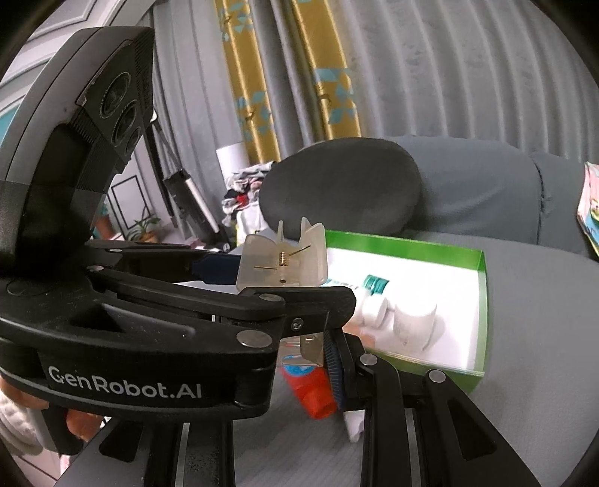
The distance from the camera to point (249, 258) comes out to 13.0 cm.
Looking at the white plug seen at (353, 423) and point (441, 196), the camera sits closer to the white plug seen at (353, 423).
Comparing the white cup seen at (415, 322) and point (218, 236), the smaller distance from the camera belongs to the white cup seen at (415, 322).
The real-world distance between the white plug seen at (353, 423) and the white cup seen at (415, 322) is approximately 10.3 cm.
Relative to the camera, point (393, 219) sits at a depth of 35.4 cm.
Point (274, 401) and point (249, 279) are 17.1 cm apart.
The z-distance from the camera to point (249, 279) is 12.4 cm.
Point (455, 266) sits deeper in the scene than point (274, 401), by 5.1 cm.
